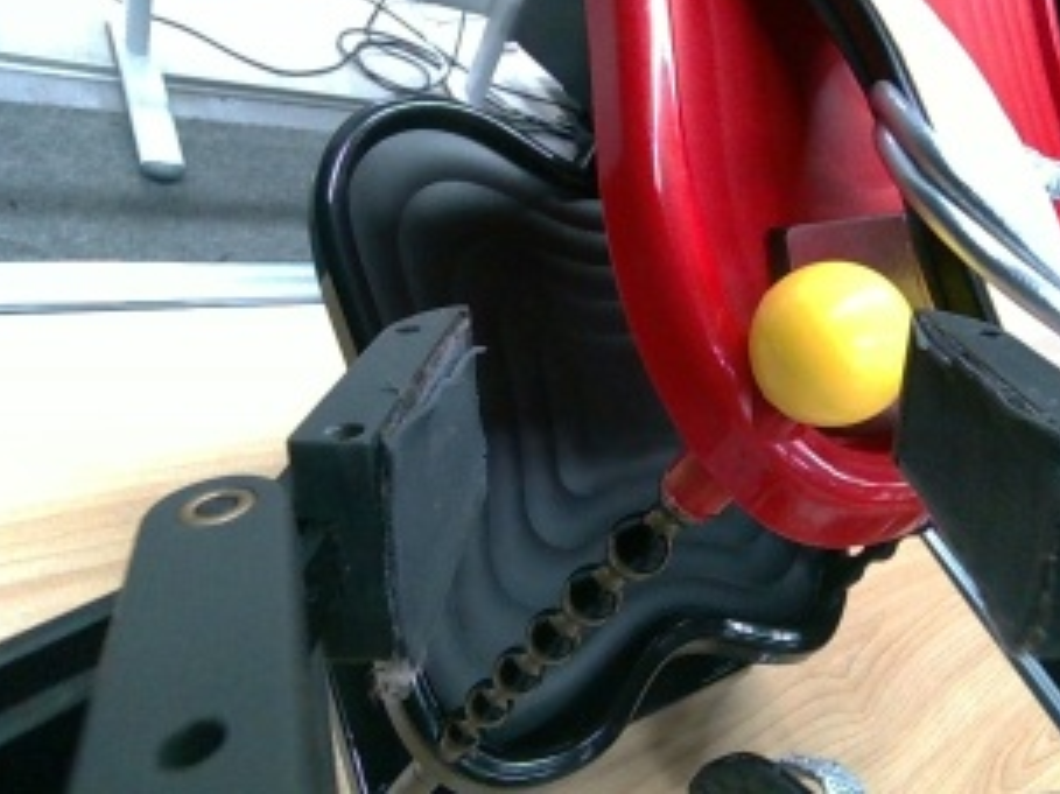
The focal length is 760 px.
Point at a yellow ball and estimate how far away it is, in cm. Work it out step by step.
Pixel: (830, 320)
Endpoints: (830, 264), (830, 424)
Apparent size = 424 - 264 = 160 px
Physical size ≈ 3.0 cm
Distance from the camera = focal length × physical size / apparent size = 760 × 3.0 / 160 = 14.2 cm
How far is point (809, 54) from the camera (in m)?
0.211
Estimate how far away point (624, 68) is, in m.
0.164
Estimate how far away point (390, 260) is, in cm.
32.2
